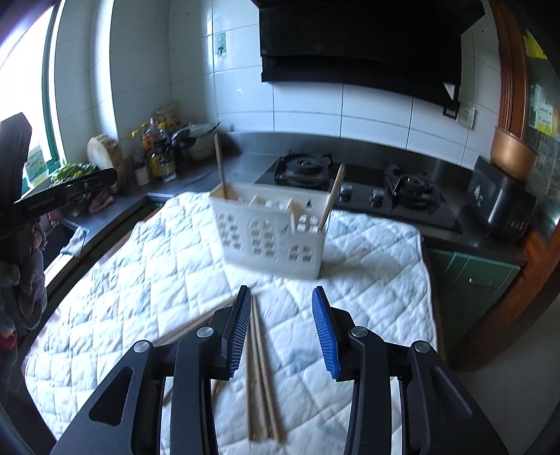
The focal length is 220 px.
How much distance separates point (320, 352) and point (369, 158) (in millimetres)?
902

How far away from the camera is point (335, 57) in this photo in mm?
639

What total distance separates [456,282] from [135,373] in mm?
833

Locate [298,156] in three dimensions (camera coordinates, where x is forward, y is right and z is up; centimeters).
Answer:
(85.4, 8.1, 33.9)

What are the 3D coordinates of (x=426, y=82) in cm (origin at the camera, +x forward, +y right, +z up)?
(55.9, 61.8, 65.0)

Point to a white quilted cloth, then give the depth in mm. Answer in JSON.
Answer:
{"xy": [140, 280], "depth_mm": 375}

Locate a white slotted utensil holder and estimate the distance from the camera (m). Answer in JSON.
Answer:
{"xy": [270, 231], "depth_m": 0.327}

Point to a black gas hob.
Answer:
(354, 182)

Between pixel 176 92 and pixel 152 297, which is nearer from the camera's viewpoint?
pixel 152 297

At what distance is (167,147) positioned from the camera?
2.642 ft

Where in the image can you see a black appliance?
(501, 207)

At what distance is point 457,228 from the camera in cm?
52.9

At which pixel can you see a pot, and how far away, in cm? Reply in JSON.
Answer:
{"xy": [201, 146], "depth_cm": 93.9}

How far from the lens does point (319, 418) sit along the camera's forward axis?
0.634ft

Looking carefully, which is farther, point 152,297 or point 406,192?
point 406,192

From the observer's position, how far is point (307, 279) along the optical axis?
376 millimetres

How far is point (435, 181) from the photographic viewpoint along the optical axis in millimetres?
827

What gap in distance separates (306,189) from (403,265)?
1.382 ft

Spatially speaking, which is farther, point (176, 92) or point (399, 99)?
point (176, 92)

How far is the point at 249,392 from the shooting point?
22.4cm

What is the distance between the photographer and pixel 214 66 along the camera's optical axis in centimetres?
82.8

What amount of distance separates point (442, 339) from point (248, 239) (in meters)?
0.39
